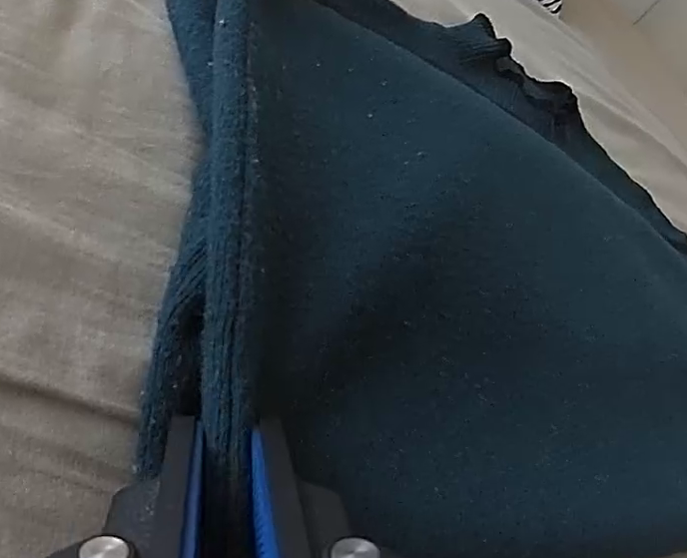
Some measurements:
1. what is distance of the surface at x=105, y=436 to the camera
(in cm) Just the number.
10.9
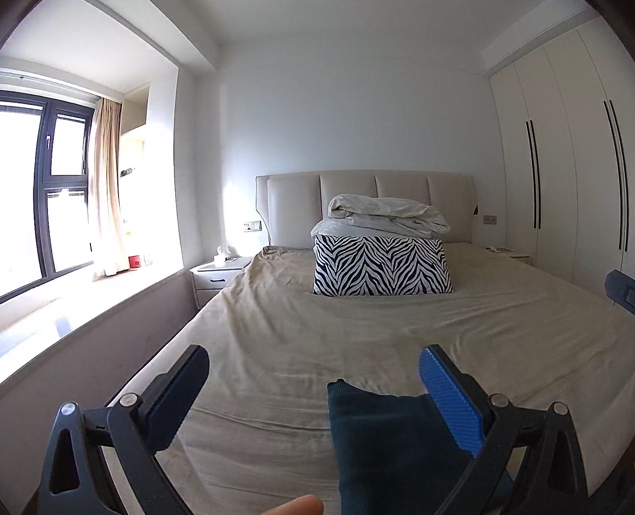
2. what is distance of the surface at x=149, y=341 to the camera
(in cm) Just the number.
149.9
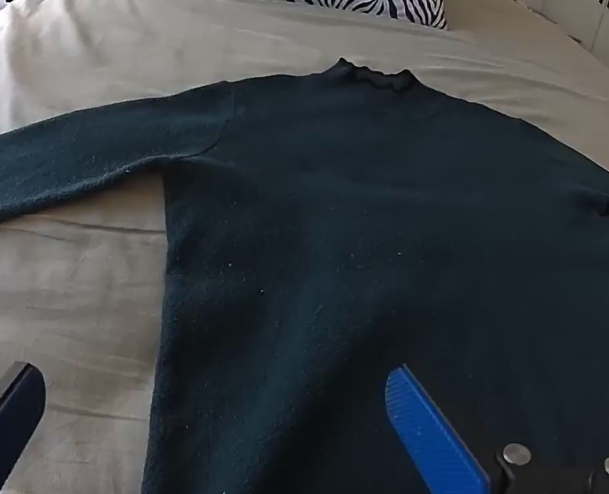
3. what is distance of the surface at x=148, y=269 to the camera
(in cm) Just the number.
25.9
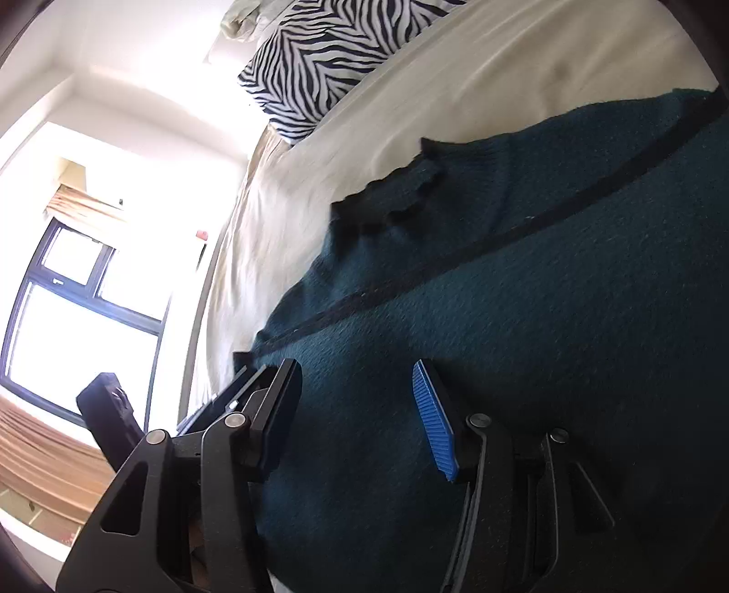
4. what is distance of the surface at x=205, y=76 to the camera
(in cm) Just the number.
133.8
